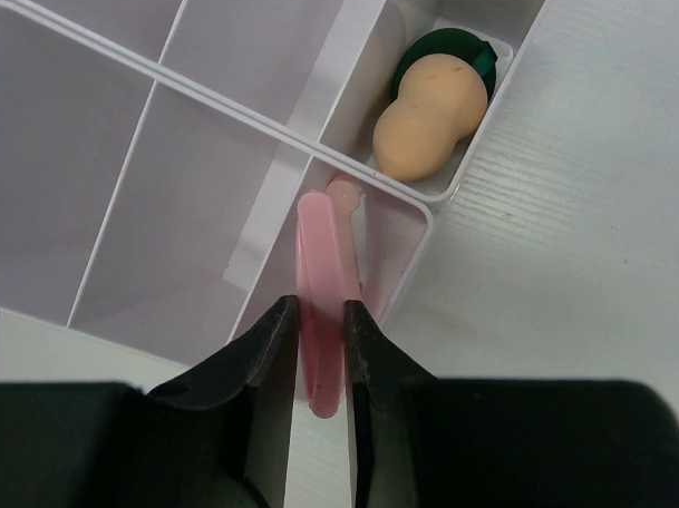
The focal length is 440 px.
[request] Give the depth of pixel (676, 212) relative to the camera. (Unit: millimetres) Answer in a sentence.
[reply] It's roughly 205 millimetres from the lens.
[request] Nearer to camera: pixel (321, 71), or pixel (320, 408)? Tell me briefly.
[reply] Going with pixel (320, 408).
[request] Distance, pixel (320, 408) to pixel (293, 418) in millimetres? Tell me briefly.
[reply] Just about 121 millimetres.
